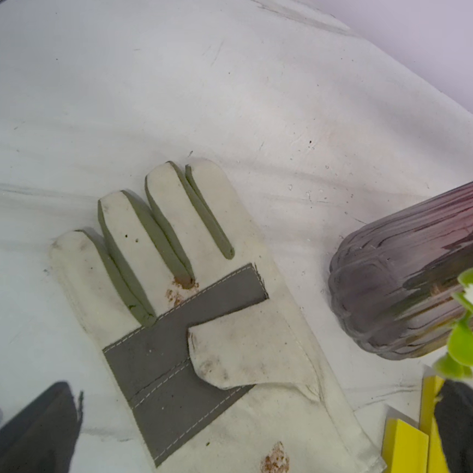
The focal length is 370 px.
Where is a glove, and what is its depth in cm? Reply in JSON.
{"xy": [262, 450], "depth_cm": 24.5}
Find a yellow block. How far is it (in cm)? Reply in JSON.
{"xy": [404, 450], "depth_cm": 27.0}
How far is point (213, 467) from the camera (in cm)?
23.0
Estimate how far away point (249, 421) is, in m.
0.249
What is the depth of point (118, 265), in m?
0.260
